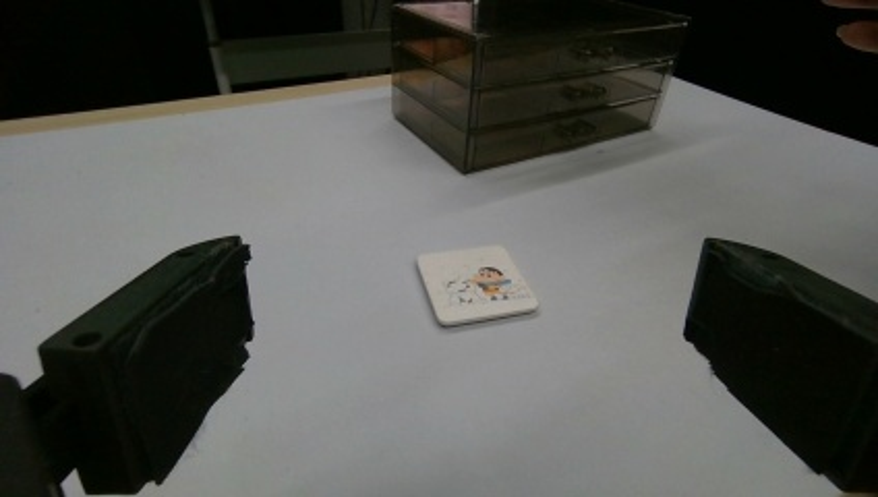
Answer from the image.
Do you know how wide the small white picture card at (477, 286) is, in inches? About 2.2 in.
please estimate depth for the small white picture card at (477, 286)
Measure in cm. 25.3 cm, roughly.
